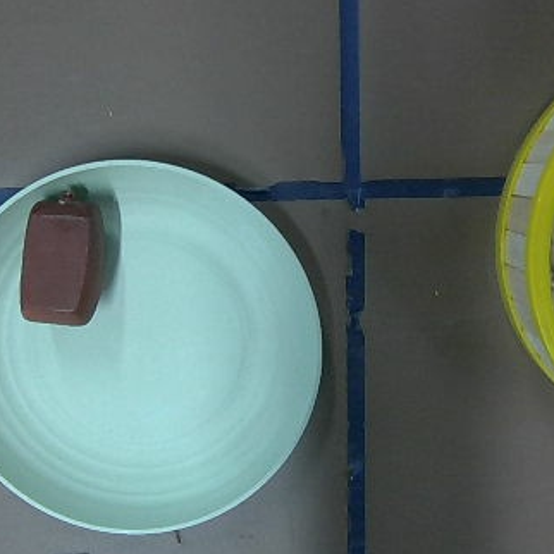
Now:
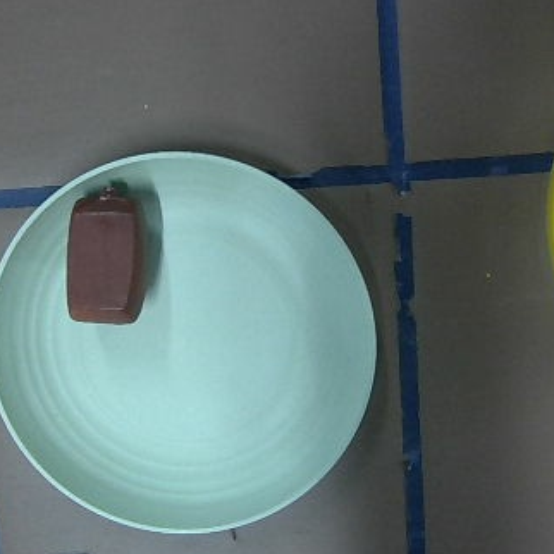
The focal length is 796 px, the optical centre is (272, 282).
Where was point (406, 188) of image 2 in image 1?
[361, 205]
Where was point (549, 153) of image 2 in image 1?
[501, 178]
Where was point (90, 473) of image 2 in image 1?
[39, 471]
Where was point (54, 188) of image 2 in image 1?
[14, 190]
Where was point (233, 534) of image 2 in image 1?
[177, 535]
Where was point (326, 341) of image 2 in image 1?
[275, 351]
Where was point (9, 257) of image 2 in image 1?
out of view
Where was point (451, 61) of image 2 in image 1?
[406, 84]
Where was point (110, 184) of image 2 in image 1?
[70, 189]
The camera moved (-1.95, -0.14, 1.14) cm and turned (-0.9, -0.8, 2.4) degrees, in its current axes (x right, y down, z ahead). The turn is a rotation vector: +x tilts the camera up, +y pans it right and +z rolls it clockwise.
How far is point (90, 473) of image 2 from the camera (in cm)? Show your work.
Match in image 1: (39, 471)
Lens distortion: small
Without the rotation = (39, 471) rotated by (0.9, 0.8, -2.4) degrees = (60, 466)
Disparity in x = 60 - 90 = -30 px
Pixels from centre = 60 - 272 = -212 px
Depth = (focal length * move right - pixels from centre * move ahead) / disparity = (796 * (-1.95) - (-212) * 1.14) / (-30) = (-1552.2 - (-241.68)) / (-30) = -1310.52 / (-30) = 43.7 cm
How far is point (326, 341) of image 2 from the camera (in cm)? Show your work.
Match in image 1: (275, 351)
Lens distortion: small
Without the rotation = (275, 351) rotated by (0.9, 0.8, -2.4) degrees = (289, 338)
Disparity in x = 289 - 326 = -37 px
Pixels from centre = 289 - 272 = 17 px
Depth = (focal length * move right - pixels from centre * move ahead) / disparity = (796 * (-1.95) - 17 * 1.14) / (-37) = (-1552.2 - 19.38) / (-37) = -1571.58 / (-37) = 42.5 cm
